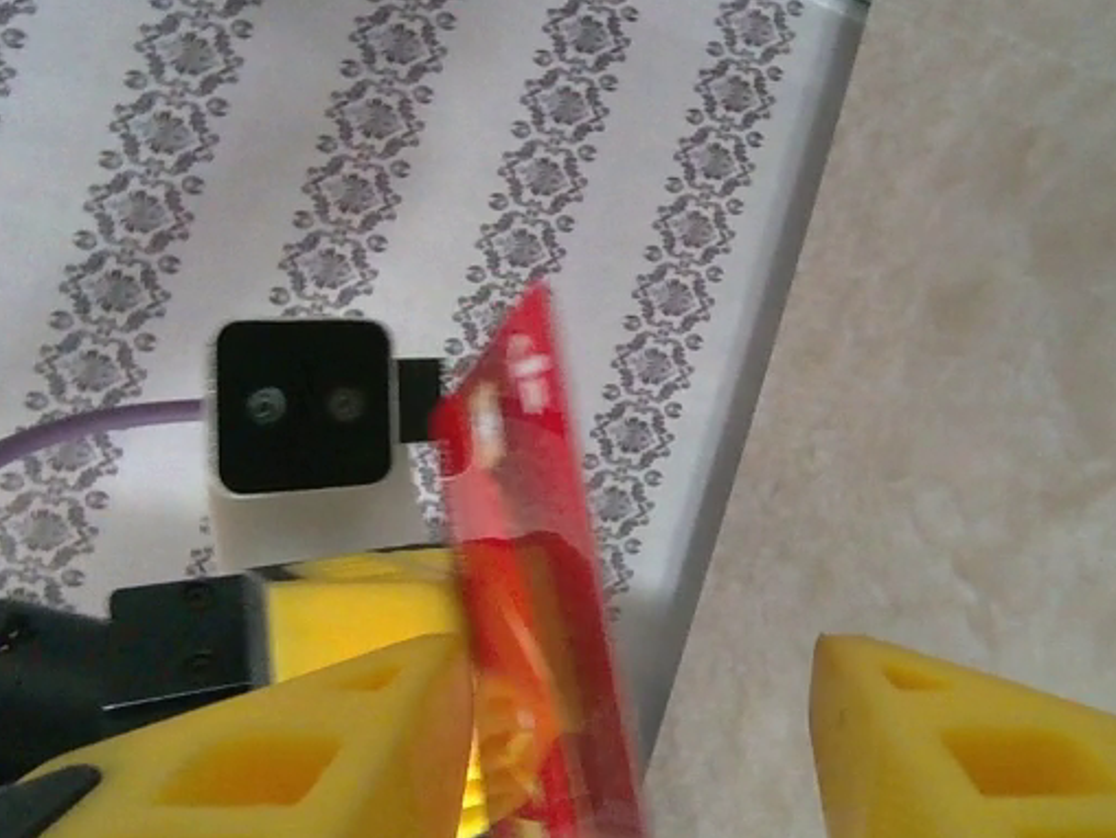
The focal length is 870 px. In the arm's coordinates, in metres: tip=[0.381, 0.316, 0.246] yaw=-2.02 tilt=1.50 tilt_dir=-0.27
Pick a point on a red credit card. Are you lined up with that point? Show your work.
Red credit card: at (511, 518)
Where the gripper would land if it went straight down: right of the image
Error right in the image ≈ -0.009 m
Error up in the image ≈ 0.026 m
Image right, in the arm's axes = (cos(yaw), sin(yaw)) = (cos(-2.02), sin(-2.02)) = (-0.434, -0.901)
Image up, in the arm's axes = (-sin(yaw), cos(yaw)) = (0.901, -0.434)
Move = error right · image right + error up · image up = -0.009 · (-0.434, -0.901) + 0.026 · (0.901, -0.434) = (0.027, -0.003) m
Target = tip + move = (0.381, 0.316) + (0.027, -0.003) = (0.408, 0.313) m
Distance to move = √(0.027² + (-0.003)²) = 0.027 m
Lined up (within 0.02 m)? 0.027 ≥ 0.02, so no
